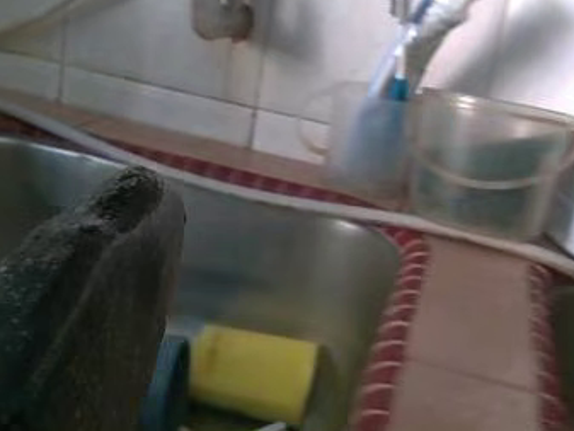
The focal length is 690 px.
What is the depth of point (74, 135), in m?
0.543
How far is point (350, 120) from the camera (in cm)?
51.5
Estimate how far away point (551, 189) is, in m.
0.456
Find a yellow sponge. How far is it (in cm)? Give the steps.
Pixel: (254, 375)
Edges: (244, 415), (259, 335)
Size in the image = √((259 − 244)² + (415 − 335)²) = 81 px
Real size ≈ 6.0 cm
Distance = focal length × real size ÷ size in the image = 690 × 6.0 ÷ 81 = 51.1 cm
